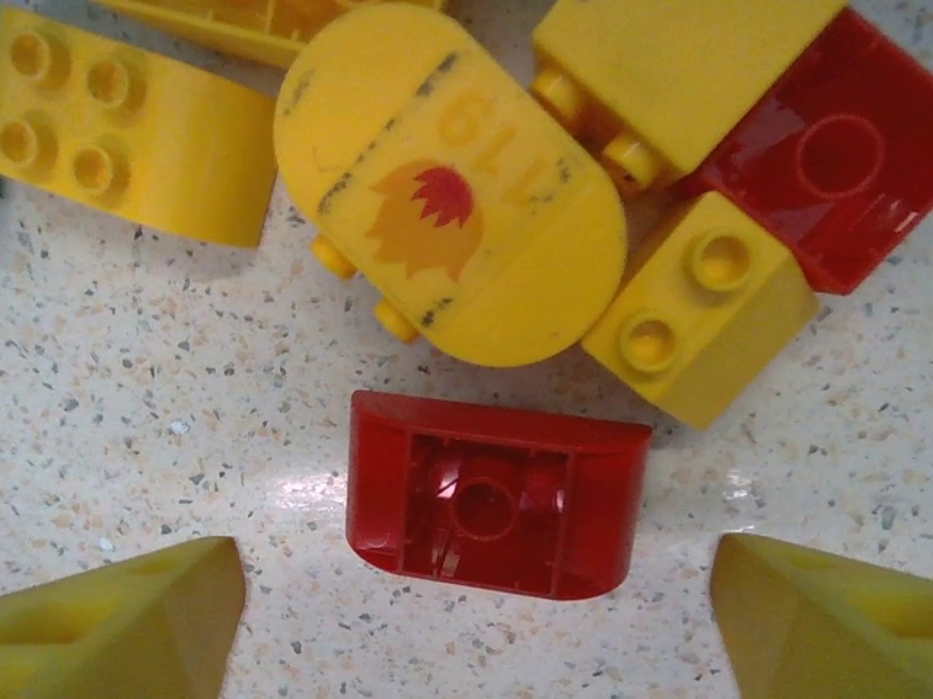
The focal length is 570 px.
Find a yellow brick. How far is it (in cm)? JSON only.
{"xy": [715, 297], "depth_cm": 9.0}
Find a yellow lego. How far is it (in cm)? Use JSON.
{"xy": [127, 131], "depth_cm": 10.8}
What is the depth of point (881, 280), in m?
0.112
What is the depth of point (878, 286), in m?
0.112
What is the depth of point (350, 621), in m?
0.143
